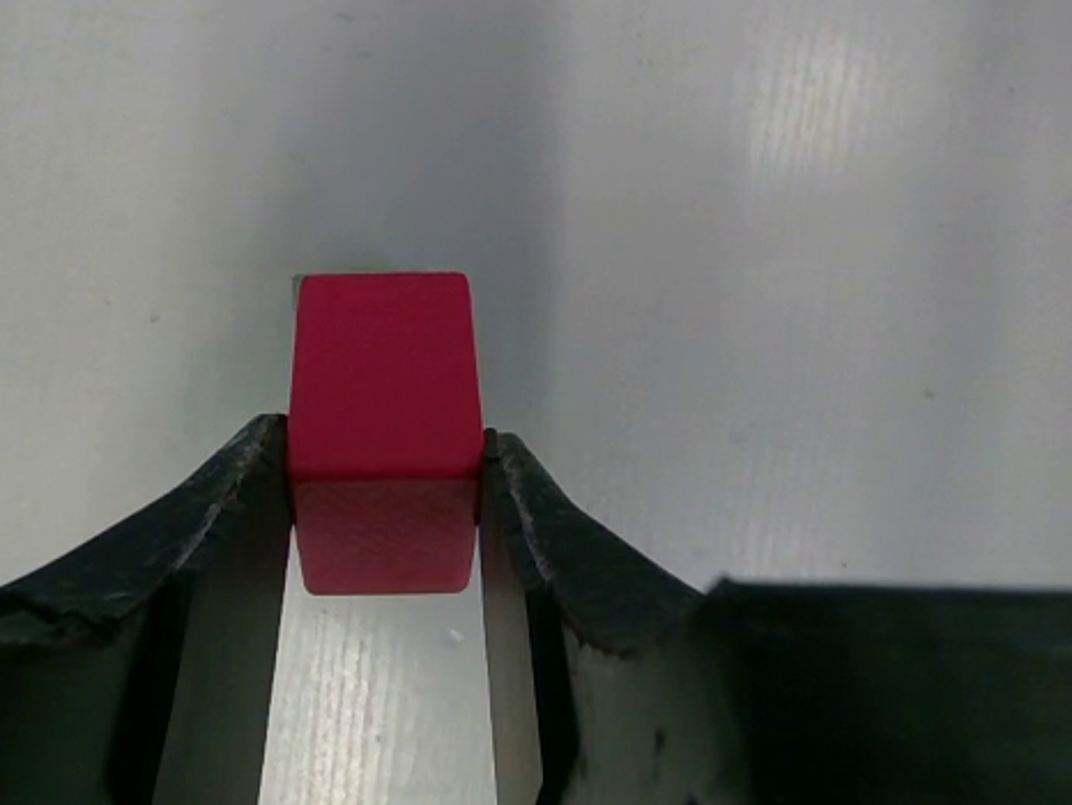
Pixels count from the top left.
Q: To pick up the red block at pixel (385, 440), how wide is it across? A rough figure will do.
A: 3 cm
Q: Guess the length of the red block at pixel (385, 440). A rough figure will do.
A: 6 cm
